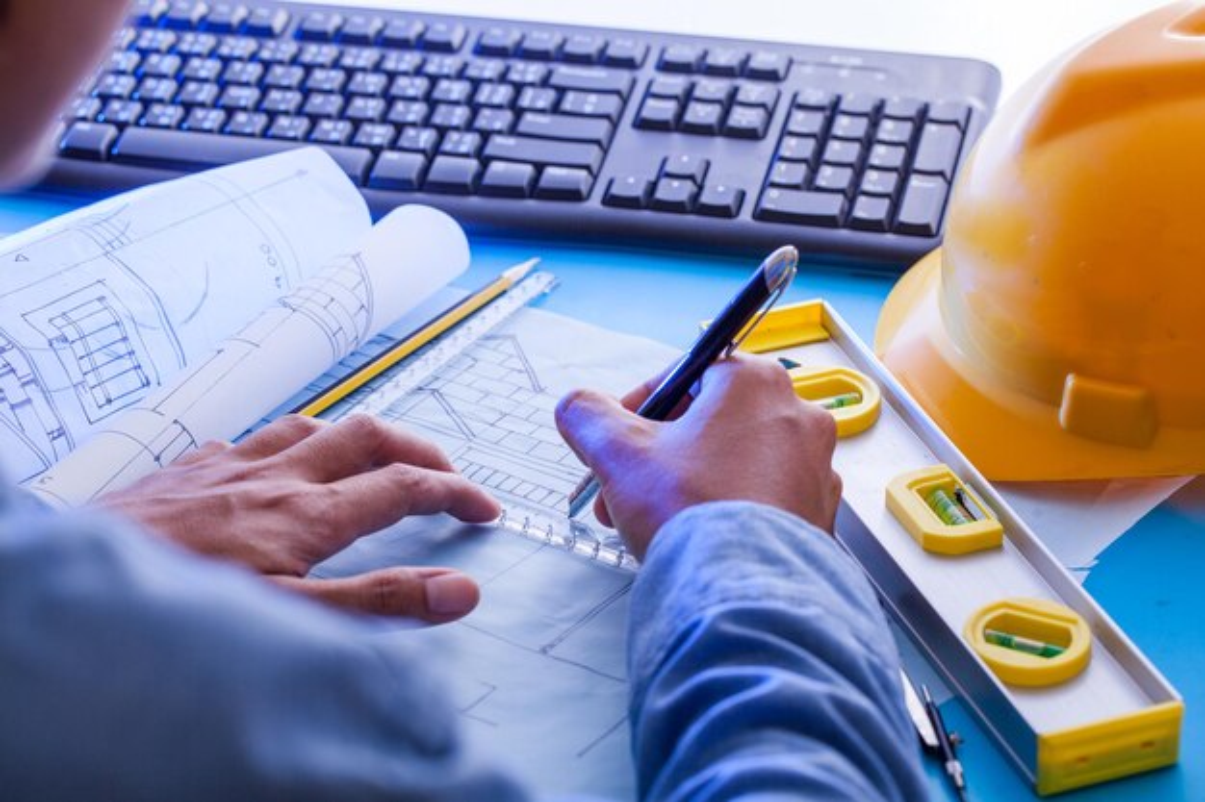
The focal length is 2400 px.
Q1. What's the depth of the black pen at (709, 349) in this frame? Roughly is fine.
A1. The depth of the black pen at (709, 349) is 35 inches.

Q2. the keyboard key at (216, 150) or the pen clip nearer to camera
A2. Of the two, the keyboard key at (216, 150) and the pen clip, the one nearest the camera is the pen clip.

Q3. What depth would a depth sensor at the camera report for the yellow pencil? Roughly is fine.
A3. In this image, the depth of the yellow pencil is roughly 40 inches.

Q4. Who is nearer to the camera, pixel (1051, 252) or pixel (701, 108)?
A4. In the comparison between pixel (1051, 252) and pixel (701, 108), the closer to the camera is pixel (1051, 252).

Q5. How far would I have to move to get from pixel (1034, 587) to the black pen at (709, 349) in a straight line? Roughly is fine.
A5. Pixel (1034, 587) and the black pen at (709, 349) sit about 6 inches from each other.

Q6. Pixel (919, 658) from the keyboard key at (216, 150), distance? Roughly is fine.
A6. distance from pixel (919, 658) to the keyboard key at (216, 150) is roughly 18 inches

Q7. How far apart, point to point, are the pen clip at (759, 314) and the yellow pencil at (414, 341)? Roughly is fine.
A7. Taking depth into account, the pen clip at (759, 314) and the yellow pencil at (414, 341) are 7 inches apart.

